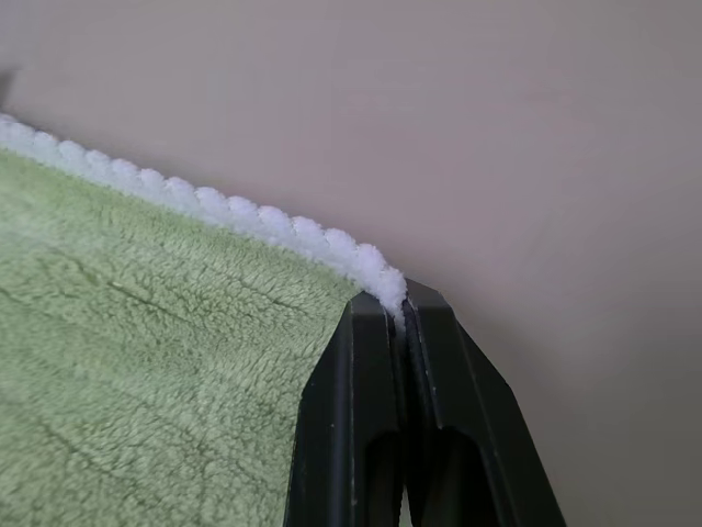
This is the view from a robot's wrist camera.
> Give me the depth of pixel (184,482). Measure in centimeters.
I'd say 8.1 cm.
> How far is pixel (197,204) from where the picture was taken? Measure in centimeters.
I'd estimate 10.6 cm.
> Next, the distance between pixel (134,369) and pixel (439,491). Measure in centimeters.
That's roughly 6.9 cm.
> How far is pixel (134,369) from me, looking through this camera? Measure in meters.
Its depth is about 0.095 m.
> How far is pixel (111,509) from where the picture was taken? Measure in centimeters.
Estimated at 7.9 cm.
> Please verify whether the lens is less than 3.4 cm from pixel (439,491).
No.
